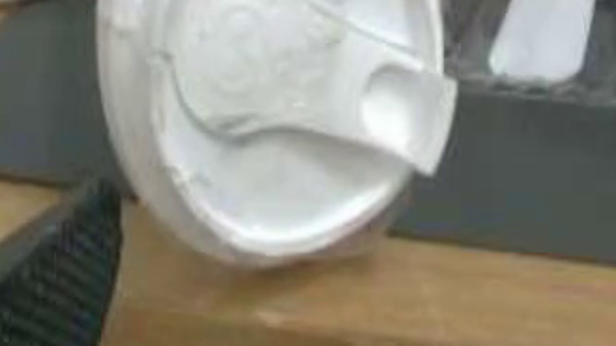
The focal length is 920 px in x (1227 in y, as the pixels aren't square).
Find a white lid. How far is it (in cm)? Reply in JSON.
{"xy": [276, 85], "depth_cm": 21.6}
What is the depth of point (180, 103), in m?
0.209
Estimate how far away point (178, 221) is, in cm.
22.0
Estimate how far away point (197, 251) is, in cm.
22.8
